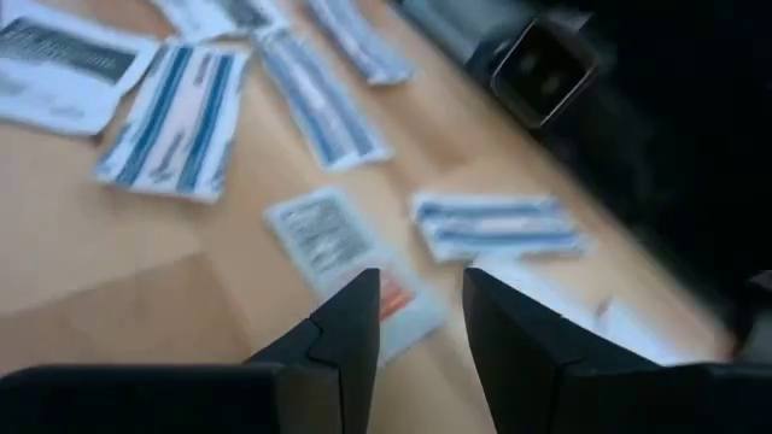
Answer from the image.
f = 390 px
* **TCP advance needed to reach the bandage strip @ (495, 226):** 6.0 centimetres
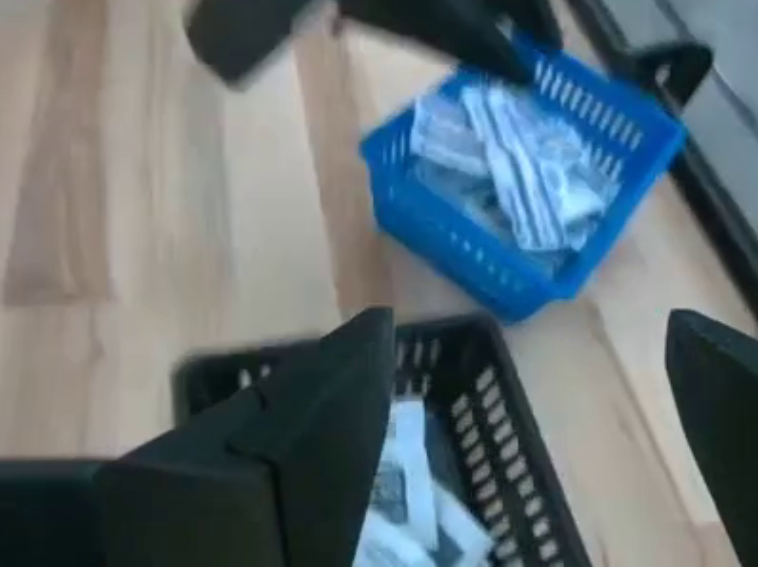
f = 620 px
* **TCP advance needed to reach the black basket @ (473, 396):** 10.4 centimetres
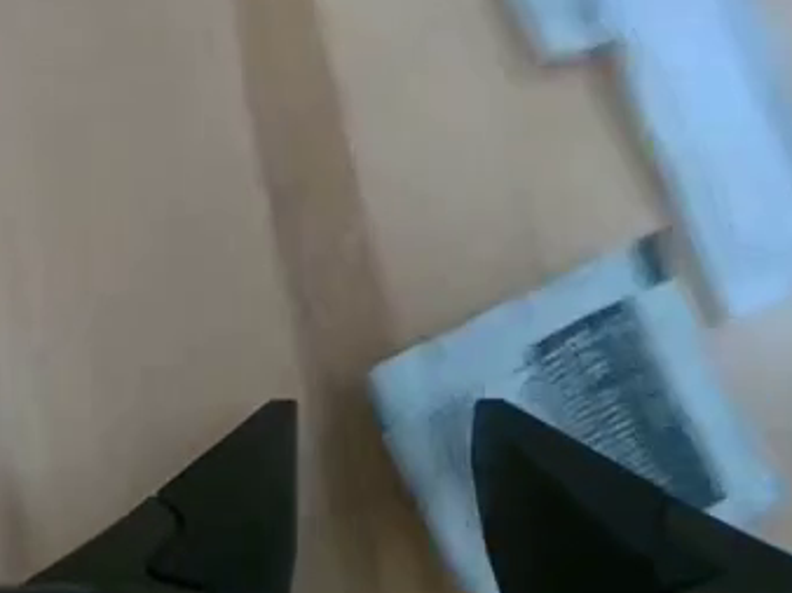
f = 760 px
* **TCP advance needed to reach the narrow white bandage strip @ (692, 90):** 5.0 centimetres
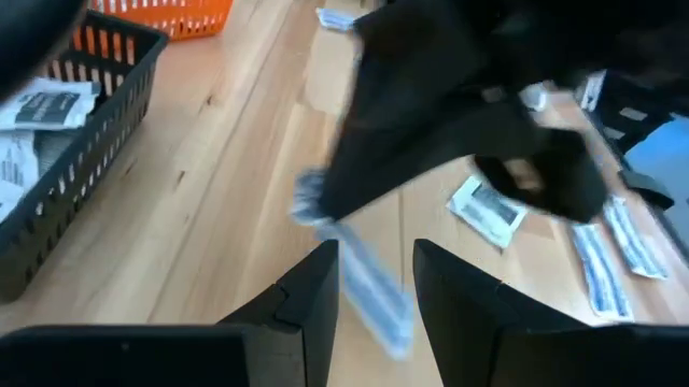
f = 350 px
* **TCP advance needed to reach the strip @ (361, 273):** 2.2 centimetres
